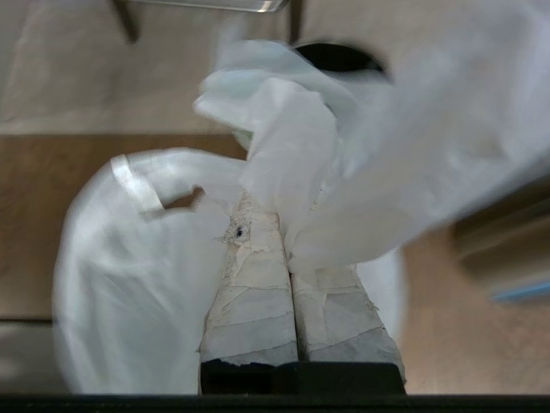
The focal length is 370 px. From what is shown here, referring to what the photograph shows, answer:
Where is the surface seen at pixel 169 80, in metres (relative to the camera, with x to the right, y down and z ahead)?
(-0.248, -0.295, 0.849)

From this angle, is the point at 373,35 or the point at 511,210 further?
the point at 373,35

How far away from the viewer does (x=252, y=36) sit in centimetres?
89.3

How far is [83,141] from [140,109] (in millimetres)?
145

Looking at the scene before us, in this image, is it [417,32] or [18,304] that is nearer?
[18,304]

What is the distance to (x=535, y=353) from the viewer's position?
704mm

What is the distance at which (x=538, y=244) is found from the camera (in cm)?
56.7

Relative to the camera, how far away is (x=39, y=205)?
743mm

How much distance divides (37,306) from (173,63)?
60.4 cm

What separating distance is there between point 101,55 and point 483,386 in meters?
1.063

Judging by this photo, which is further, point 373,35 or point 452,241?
point 373,35

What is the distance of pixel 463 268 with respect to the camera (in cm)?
72.7

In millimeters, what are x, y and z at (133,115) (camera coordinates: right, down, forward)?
(-321, -205, 815)

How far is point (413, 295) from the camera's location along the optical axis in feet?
2.381

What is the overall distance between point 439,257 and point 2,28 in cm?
108.7

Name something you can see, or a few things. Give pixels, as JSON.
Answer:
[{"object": "trash bag", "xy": [137, 276]}]

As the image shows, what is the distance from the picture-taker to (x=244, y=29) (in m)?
0.902

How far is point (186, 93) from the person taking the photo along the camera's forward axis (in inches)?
33.00
